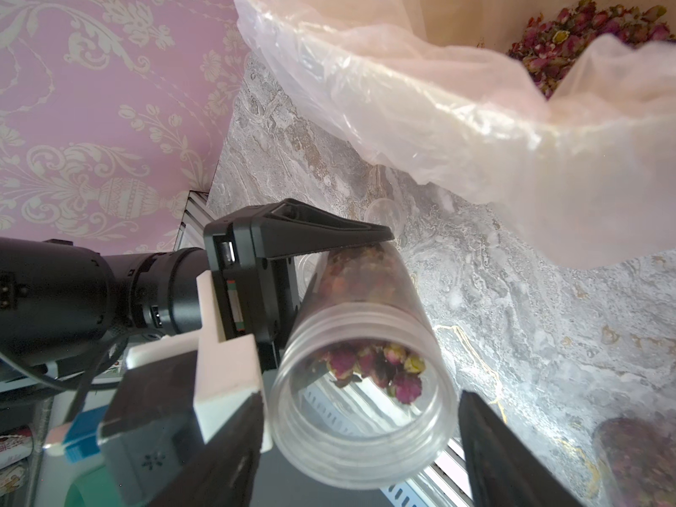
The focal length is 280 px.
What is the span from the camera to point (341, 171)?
1.384 ft

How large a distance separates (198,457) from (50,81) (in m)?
0.602

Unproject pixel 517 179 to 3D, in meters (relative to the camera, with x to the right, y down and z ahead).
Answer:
(0.050, -0.019, 0.075)

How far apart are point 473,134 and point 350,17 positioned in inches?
2.77

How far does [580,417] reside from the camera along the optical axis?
0.260m

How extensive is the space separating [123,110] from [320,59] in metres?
0.570

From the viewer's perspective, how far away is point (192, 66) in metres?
0.549

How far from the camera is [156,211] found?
0.637 meters

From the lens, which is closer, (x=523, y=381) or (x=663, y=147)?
(x=663, y=147)

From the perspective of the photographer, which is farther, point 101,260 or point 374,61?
point 101,260

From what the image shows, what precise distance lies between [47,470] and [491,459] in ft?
4.095

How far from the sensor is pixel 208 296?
0.143 m

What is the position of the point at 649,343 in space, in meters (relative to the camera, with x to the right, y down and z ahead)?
(0.275, 0.074, 0.231)

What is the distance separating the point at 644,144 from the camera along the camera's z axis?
5.6cm

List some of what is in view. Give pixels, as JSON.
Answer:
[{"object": "clear cylindrical plastic jar", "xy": [361, 316]}]

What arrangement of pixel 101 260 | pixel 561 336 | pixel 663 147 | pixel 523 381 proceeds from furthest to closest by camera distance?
pixel 523 381 > pixel 561 336 > pixel 101 260 > pixel 663 147

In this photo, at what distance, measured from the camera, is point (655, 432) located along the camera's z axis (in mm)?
230

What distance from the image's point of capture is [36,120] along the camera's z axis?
1.484 feet
